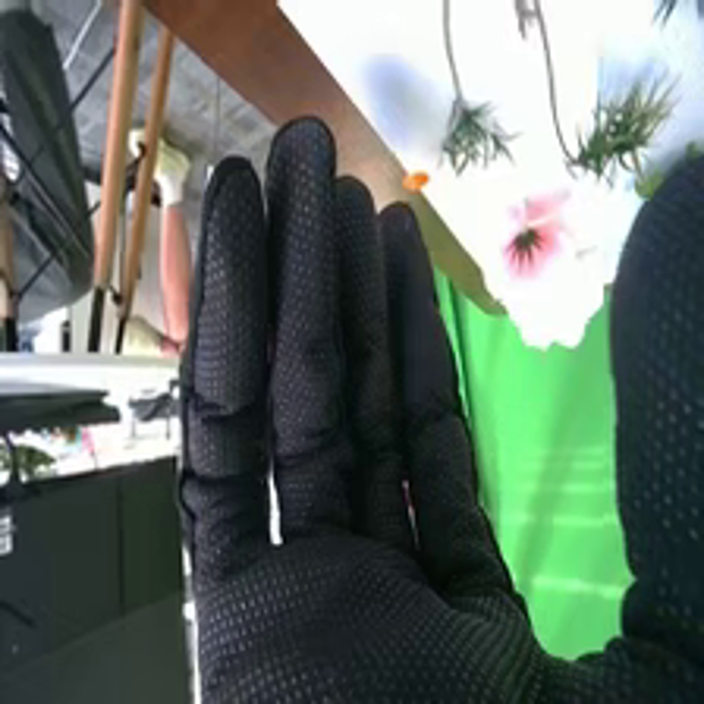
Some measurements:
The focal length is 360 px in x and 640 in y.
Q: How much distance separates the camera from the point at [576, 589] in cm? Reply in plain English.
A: Roughly 105.7cm from the viewpoint.
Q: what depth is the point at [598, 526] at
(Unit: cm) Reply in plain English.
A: Close to 103.5cm.
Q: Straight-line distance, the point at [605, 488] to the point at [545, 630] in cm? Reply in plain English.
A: I get 30.5cm.
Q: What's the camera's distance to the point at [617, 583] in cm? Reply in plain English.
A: Estimated at 100.0cm.
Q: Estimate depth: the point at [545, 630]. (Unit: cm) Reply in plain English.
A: 109.8cm, roughly.
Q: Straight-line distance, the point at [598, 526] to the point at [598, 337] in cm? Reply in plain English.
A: Estimated: 31.5cm.
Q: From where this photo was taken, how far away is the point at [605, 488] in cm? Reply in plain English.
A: I'd say 103.3cm.
